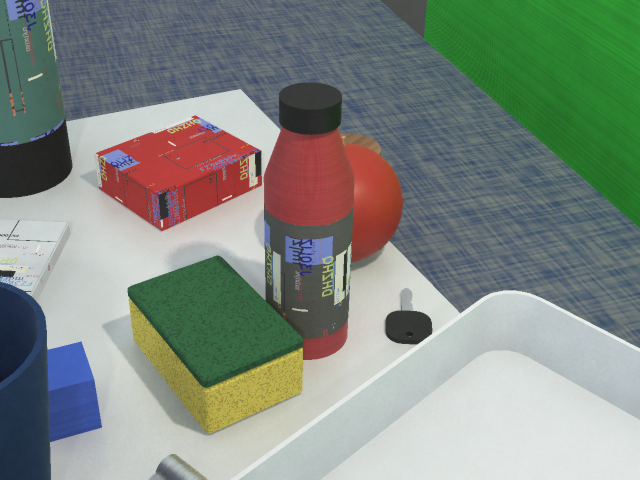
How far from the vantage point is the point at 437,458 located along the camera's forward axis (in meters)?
0.44

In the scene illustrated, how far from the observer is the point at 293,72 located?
818 millimetres

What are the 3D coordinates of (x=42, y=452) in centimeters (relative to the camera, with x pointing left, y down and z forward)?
(11.3, 8.7, 37.5)

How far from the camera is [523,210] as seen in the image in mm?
633

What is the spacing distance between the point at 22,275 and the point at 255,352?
17.6 cm

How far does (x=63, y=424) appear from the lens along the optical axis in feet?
1.45

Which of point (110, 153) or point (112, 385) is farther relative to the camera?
point (110, 153)

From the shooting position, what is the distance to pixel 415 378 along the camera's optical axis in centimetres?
45.4

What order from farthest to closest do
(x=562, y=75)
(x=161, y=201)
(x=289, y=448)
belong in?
(x=562, y=75) → (x=161, y=201) → (x=289, y=448)

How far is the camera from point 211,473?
43.1 centimetres

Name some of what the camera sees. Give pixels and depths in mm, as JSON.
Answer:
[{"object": "key", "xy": [407, 322], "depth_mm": 521}, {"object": "sponge", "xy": [216, 342], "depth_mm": 451}]

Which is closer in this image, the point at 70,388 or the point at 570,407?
the point at 70,388

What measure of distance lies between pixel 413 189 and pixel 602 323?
0.18 metres

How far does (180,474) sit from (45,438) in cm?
6.6

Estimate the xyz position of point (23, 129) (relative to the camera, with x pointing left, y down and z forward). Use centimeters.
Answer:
(19.6, -7.3, 60.6)

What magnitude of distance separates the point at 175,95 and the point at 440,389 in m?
0.40

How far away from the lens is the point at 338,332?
1.631 feet

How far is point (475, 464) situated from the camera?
1.425 feet
